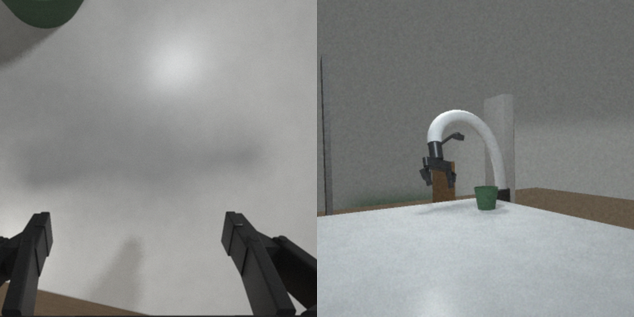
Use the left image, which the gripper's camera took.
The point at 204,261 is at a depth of 295 mm.
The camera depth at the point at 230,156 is 297 mm.
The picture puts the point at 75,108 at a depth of 248 mm.
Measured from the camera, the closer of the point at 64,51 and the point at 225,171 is the point at 64,51.
